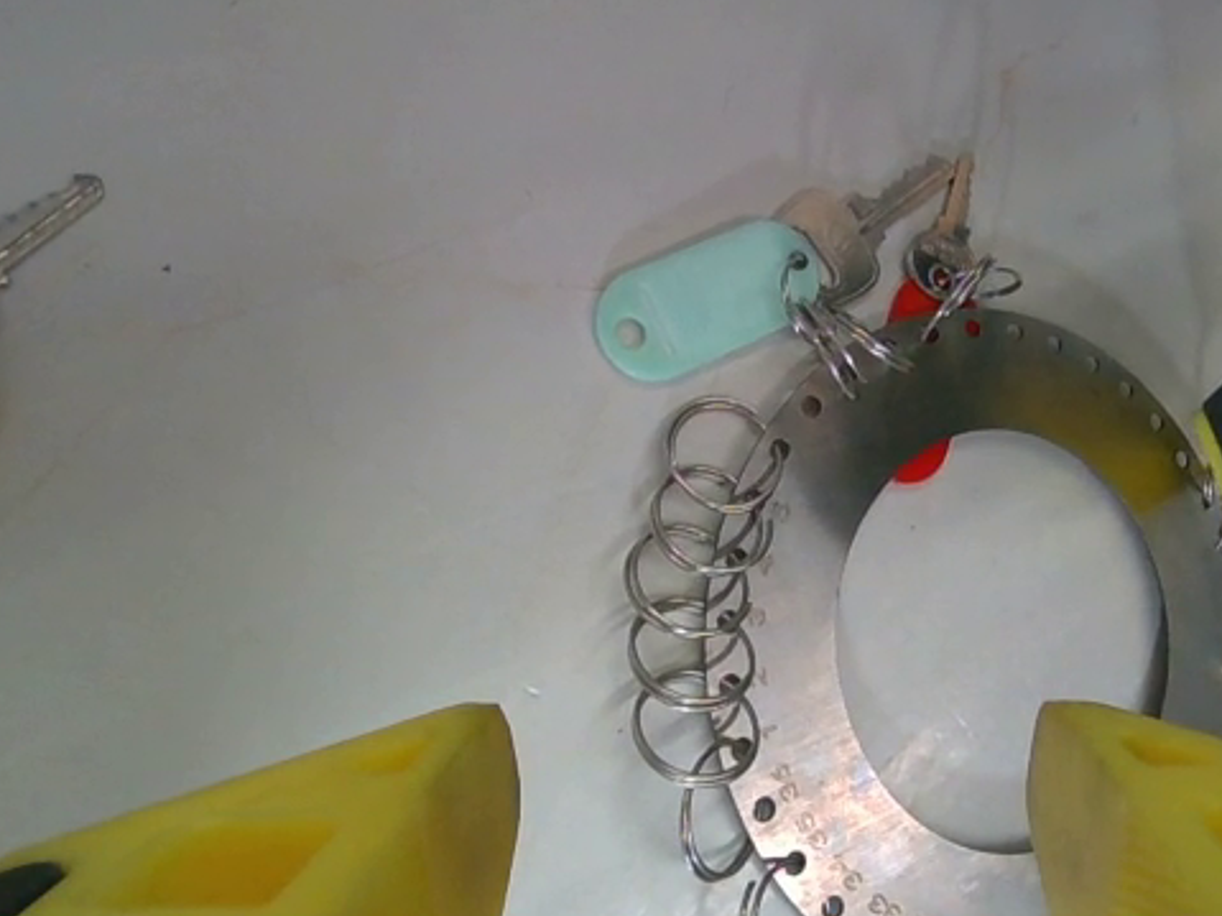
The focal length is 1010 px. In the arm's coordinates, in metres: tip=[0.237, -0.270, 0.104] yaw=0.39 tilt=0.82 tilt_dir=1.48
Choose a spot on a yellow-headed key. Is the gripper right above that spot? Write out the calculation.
Yellow-headed key: pixel (19, 241)
Spot straight below the gripper: (543, 707)
Error right in the picture: about -0.085 m
Error up in the picture: about 0.070 m
Picture right, in the arm's axes = (cos(yaw), sin(yaw)) = (cos(0.39), sin(0.39)) = (0.925, 0.380)
Picture up, in the arm's axes = (-sin(yaw), cos(yaw)) = (-0.380, 0.925)
Move = error right * picture right + error up * picture up = -0.085 * (0.925, 0.380) + 0.070 * (-0.380, 0.925) = (-0.105, 0.032) m
New position = tip + move = (0.237, -0.270) + (-0.105, 0.032) = (0.132, -0.238) m
Length of the move = sqrt((-0.105)^2 + 0.032^2) = 0.110 m
Lined up (within 0.02 m)? 0.110 >= 0.02, so no
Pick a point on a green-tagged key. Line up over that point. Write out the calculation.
Green-tagged key: pixel (707, 304)
Spot straight below the gripper: (543, 707)
Error right in the picture: about 0.028 m
Error up in the picture: about 0.075 m
Picture right, in the arm's axes = (cos(yaw), sin(yaw)) = (cos(0.39), sin(0.39)) = (0.925, 0.380)
Picture up, in the arm's axes = (-sin(yaw), cos(yaw)) = (-0.380, 0.925)
Move = error right * picture right + error up * picture up = 0.028 * (0.925, 0.380) + 0.075 * (-0.380, 0.925) = (-0.003, 0.080) m
New position = tip + move = (0.237, -0.270) + (-0.003, 0.080) = (0.234, -0.190) m
Length of the move = sqrt((-0.003)^2 + 0.080^2) = 0.080 m
Already lined up (within 0.02 m)? 0.080 >= 0.02, so no
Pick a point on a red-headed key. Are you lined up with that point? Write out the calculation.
Red-headed key: pixel (914, 297)
Spot straight below the gripper: (543, 707)
Error right in the picture: about 0.076 m
Error up in the picture: about 0.083 m
Picture right, in the arm's axes = (cos(yaw), sin(yaw)) = (cos(0.39), sin(0.39)) = (0.925, 0.380)
Picture up, in the arm's axes = (-sin(yaw), cos(yaw)) = (-0.380, 0.925)
Move = error right * picture right + error up * picture up = 0.076 * (0.925, 0.380) + 0.083 * (-0.380, 0.925) = (0.039, 0.106) m
New position = tip + move = (0.237, -0.270) + (0.039, 0.106) = (0.276, -0.164) m
Length of the move = sqrt(0.039^2 + 0.106^2) = 0.113 m
Lined up (within 0.02 m)? 0.113 >= 0.02, so no
